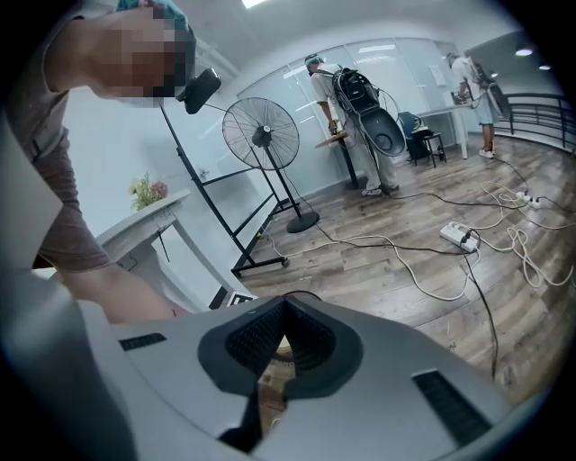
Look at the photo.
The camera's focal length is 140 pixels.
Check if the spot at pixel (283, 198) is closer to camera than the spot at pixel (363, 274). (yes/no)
no

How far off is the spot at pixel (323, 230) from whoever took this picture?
I'd estimate 124.7 centimeters.

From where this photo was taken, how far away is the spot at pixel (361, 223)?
About 105.7 centimeters from the camera.

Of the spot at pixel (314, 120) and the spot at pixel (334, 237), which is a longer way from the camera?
It would be the spot at pixel (314, 120).

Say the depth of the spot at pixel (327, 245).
Roughly 103.9 centimeters from the viewpoint.

